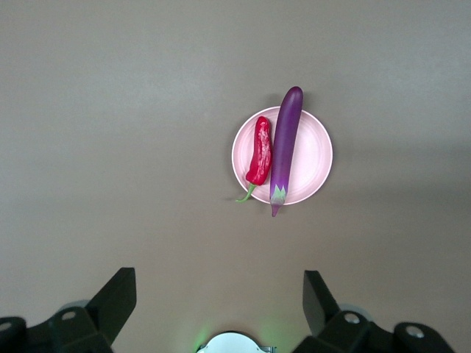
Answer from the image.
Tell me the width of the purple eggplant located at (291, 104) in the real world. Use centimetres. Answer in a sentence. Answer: A gripper closing on the purple eggplant located at (291, 104) needs an opening of about 3.6 centimetres.
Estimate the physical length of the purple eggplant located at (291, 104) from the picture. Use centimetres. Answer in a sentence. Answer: The true length of the purple eggplant located at (291, 104), not its pixel size, is 25.2 centimetres.
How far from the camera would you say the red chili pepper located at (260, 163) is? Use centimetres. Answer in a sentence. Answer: The range from the camera to the red chili pepper located at (260, 163) is 55.7 centimetres.
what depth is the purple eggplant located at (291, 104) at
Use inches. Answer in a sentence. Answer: The distance between the lens and the purple eggplant located at (291, 104) is 19.7 inches.
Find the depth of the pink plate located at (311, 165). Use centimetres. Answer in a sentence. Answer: The distance between the lens and the pink plate located at (311, 165) is 58.4 centimetres.
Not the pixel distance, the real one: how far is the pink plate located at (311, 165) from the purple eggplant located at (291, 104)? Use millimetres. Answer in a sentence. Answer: The pink plate located at (311, 165) and the purple eggplant located at (291, 104) are 143 millimetres apart.
